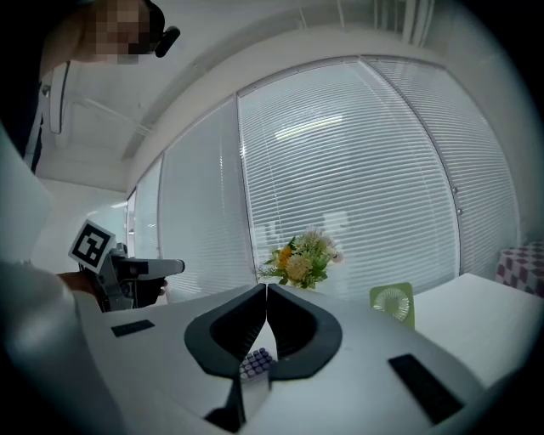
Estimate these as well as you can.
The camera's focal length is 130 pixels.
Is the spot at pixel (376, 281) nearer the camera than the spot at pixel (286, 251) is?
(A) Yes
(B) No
(B)
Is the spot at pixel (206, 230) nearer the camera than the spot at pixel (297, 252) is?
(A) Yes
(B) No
(B)
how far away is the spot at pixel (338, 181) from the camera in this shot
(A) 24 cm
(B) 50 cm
(B)
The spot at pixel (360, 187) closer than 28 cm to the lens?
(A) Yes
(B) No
(B)
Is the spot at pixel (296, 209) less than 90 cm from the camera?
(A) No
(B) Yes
(B)
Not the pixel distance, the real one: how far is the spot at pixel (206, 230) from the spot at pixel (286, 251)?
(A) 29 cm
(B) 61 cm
(B)
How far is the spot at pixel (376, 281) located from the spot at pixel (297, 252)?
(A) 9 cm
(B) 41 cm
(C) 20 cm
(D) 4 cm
(B)
